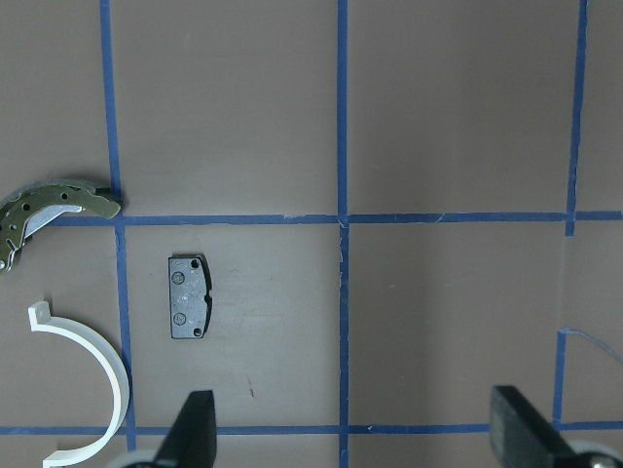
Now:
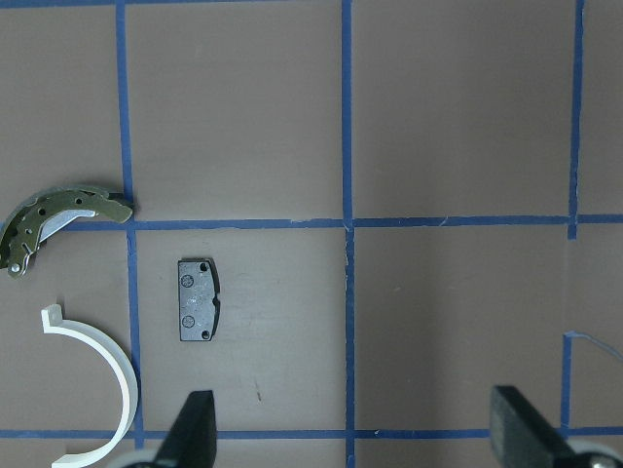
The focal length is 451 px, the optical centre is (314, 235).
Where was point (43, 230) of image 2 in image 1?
[28, 226]
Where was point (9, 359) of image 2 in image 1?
out of view
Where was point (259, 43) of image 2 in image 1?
[251, 31]
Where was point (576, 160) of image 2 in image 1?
[576, 156]
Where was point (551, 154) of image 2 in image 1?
[550, 149]
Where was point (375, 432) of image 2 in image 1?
[368, 427]
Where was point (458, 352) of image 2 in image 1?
[453, 349]
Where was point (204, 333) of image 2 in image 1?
[196, 331]
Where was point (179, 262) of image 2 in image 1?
[169, 259]
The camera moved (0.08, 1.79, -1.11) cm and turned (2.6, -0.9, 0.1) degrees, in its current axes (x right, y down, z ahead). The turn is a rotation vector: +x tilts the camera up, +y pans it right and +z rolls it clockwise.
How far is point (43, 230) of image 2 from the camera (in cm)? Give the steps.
In image 1: (28, 226)
Lens distortion: small
Corrected for the turn = (28, 226) rotated by (-2.6, 0.9, -0.1) degrees = (38, 247)
Disparity in y = 247 - 230 = 17 px
Pixels from centre = 247 - 235 = 12 px
Depth = (focal length * move down - pixels from centre * move ahead) / disparity = (451 * 1.79 - 12 * (-1.11)) / 17 = (807.29 - (-13.32)) / 17 = 820.61 / 17 = 48.3 cm
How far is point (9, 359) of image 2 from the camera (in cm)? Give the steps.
In image 1: out of view, so can't triangulate
Depth ~ 50.9 cm
